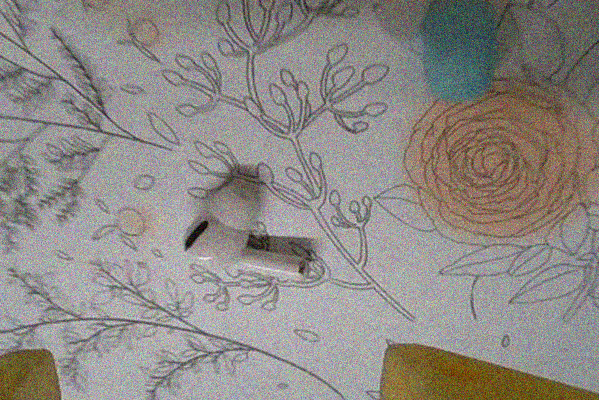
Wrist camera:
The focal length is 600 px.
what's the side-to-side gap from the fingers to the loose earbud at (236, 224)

0.5 cm to the right.

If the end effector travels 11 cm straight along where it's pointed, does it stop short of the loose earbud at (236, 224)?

No.

